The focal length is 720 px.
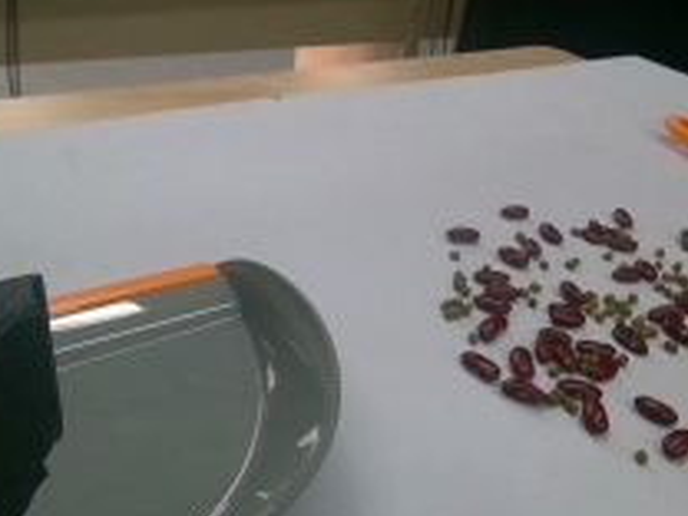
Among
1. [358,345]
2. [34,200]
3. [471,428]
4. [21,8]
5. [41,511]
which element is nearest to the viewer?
[41,511]

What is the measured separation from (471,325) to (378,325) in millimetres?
38

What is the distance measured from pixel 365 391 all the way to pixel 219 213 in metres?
0.132

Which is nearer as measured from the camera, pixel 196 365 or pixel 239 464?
pixel 239 464

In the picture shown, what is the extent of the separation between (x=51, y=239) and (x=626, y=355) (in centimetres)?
23.9

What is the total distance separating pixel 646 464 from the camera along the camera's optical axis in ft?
0.763

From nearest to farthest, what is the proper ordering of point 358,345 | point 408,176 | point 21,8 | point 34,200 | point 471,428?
1. point 471,428
2. point 358,345
3. point 34,200
4. point 408,176
5. point 21,8

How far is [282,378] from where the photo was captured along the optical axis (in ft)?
0.775

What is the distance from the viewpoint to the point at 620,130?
0.512 metres

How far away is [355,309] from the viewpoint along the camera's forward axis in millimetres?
287

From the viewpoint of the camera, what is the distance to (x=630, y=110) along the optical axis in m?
0.554

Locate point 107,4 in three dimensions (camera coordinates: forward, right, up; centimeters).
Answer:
(148.2, -48.5, 51.7)

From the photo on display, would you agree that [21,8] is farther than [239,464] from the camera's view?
Yes

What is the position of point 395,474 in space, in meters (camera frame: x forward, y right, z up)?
(0.216, 0.015, -0.066)

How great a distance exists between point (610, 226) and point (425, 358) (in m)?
0.168

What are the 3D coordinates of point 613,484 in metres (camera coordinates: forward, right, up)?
(0.223, 0.085, -0.071)

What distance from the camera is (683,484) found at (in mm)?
227

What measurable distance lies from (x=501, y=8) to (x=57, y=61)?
911 mm

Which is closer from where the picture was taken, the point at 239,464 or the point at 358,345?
the point at 239,464

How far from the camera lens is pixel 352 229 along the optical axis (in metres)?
0.344

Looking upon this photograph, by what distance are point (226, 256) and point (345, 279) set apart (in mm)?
52

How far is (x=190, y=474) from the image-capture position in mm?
203

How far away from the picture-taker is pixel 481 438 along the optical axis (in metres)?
0.234
